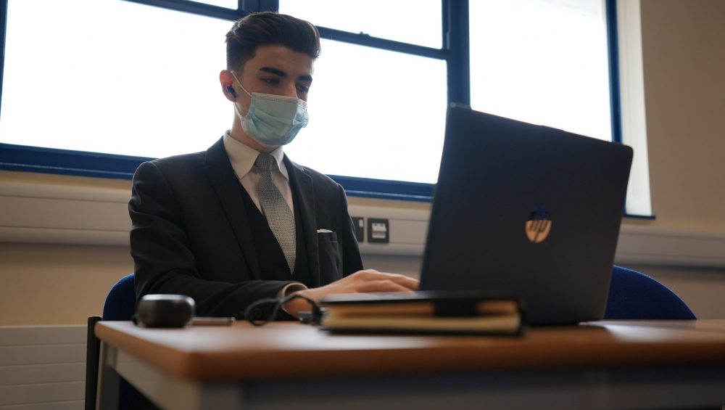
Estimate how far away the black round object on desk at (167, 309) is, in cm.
85.3
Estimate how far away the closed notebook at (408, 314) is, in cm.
67.4
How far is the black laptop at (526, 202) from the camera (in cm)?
87.7
